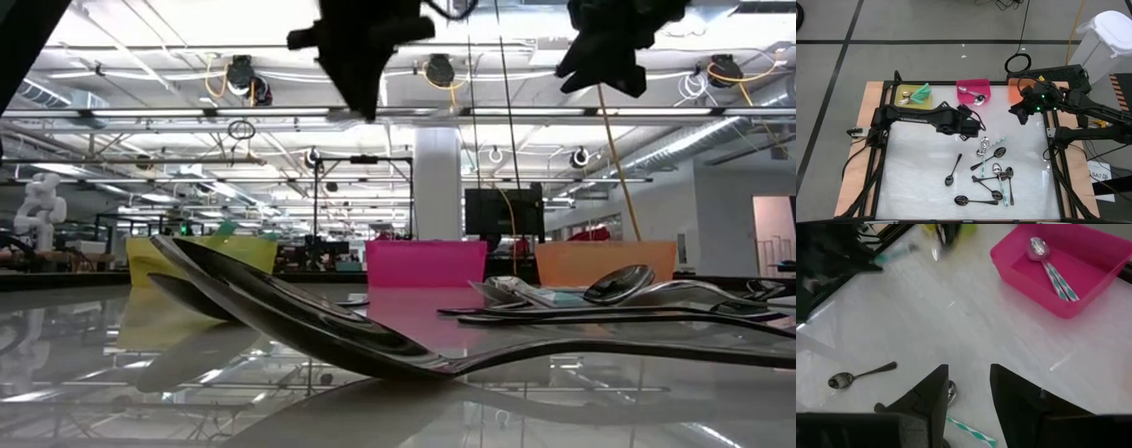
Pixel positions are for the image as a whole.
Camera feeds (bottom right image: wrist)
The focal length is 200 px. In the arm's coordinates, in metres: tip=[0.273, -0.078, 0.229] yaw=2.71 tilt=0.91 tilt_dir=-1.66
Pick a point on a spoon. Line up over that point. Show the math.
Spoon: at (1048, 264)
Spot straight below the gripper: (1019, 415)
Gap right in the image ≈ 0.095 m
Gap up in the image ≈ 0.262 m
Image right, in the arm's axes = (cos(yaw), sin(yaw)) = (cos(2.71), sin(2.71)) = (-0.908, 0.418)
Image up, in the arm's axes = (-sin(yaw), cos(yaw)) = (-0.418, -0.908)
Move = gap right × image right + gap up × image up = 0.095 × (-0.908, 0.418) + 0.262 × (-0.418, -0.908) = (-0.196, -0.198) m
Goal = tip + move = (0.273, -0.078) + (-0.196, -0.198) = (0.077, -0.276) m
Distance to move = √((-0.196)² + (-0.198)²) = 0.279 m
Lined up before moving (within 0.02 m)? 0.279 ≥ 0.02, so no
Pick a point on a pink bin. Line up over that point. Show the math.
Pink bin: at (1098, 252)
Spot straight below the gripper: (1019, 415)
Gap right in the image ≈ 0.166 m
Gap up in the image ≈ 0.237 m
Image right, in the arm's axes = (cos(yaw), sin(yaw)) = (cos(2.71), sin(2.71)) = (-0.908, 0.418)
Image up, in the arm's axes = (-sin(yaw), cos(yaw)) = (-0.418, -0.908)
Move = gap right × image right + gap up × image up = 0.166 × (-0.908, 0.418) + 0.237 × (-0.418, -0.908) = (-0.250, -0.146) m
Goal = tip + move = (0.273, -0.078) + (-0.250, -0.146) = (0.023, -0.224) m
Distance to move = √((-0.250)² + (-0.146)²) = 0.290 m
Lined up before moving (within 0.02 m)? 0.290 ≥ 0.02, so no
